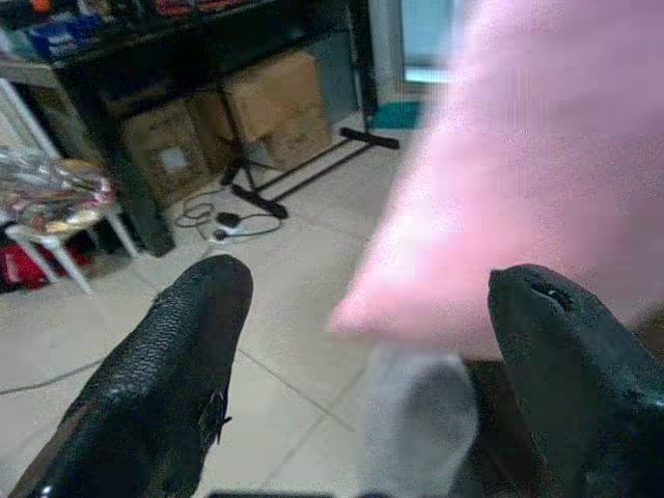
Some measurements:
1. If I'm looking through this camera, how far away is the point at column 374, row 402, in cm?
63.3 centimetres
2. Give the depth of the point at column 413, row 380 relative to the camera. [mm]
561 millimetres
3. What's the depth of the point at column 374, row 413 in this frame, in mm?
633 millimetres
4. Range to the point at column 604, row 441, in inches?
2.5 inches
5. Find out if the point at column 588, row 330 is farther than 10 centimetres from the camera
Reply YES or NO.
NO
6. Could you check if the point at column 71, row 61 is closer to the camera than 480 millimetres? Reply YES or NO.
NO
